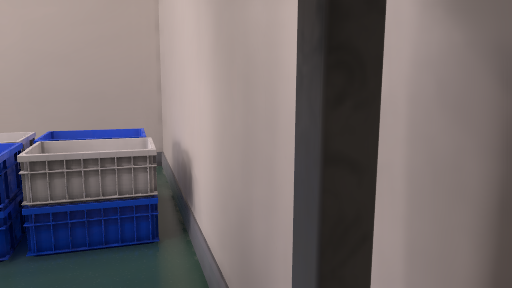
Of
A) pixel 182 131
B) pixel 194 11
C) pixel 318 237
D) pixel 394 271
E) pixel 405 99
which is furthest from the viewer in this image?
pixel 182 131

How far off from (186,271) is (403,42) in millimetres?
1118

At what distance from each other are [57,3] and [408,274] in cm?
272.0

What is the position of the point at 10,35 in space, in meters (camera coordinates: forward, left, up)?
(2.417, 1.500, 0.663)

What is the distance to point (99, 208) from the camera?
4.550 ft

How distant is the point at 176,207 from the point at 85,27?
4.660 feet

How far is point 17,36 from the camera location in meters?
2.43

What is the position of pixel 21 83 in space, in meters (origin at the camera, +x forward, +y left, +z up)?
(2.474, 1.467, 0.379)

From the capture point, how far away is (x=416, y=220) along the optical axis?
1.038 feet

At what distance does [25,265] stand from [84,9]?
1779 mm

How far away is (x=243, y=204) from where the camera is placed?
81.5 centimetres

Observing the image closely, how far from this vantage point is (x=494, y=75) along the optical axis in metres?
0.24

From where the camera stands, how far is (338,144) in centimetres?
20.0

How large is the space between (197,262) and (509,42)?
1.24 metres

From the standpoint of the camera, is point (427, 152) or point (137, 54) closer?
point (427, 152)

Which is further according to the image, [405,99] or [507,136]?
[405,99]

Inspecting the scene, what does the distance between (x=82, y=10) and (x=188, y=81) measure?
147.1cm

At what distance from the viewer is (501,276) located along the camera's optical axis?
0.24 metres

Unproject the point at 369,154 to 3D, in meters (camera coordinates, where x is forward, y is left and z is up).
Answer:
(0.206, -0.059, -0.005)

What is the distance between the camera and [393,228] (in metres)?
0.34

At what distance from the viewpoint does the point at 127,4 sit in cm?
258.8

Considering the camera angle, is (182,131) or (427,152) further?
(182,131)

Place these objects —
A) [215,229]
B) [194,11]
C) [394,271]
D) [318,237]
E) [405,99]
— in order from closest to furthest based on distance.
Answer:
[318,237]
[405,99]
[394,271]
[215,229]
[194,11]
